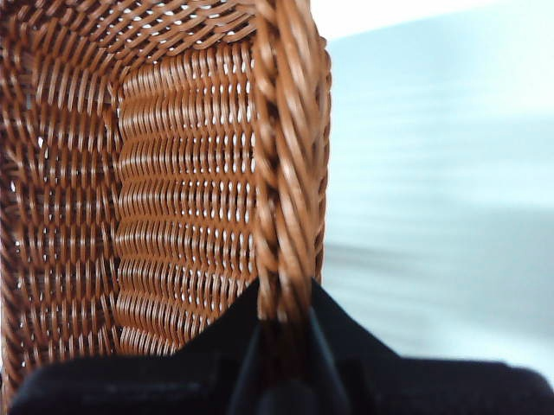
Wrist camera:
1. What's the camera's distance to the spot at 338,116 in cm? A rough figure will do. Digits only.
31
2. How distant is the spot at 370,317 from the spot at 495,272 in cm? A rough figure will do. Digits only.
8
3. What's the distance from my viewpoint to the spot at 389,44 in cm? A rough figure will do. Digits only.
30
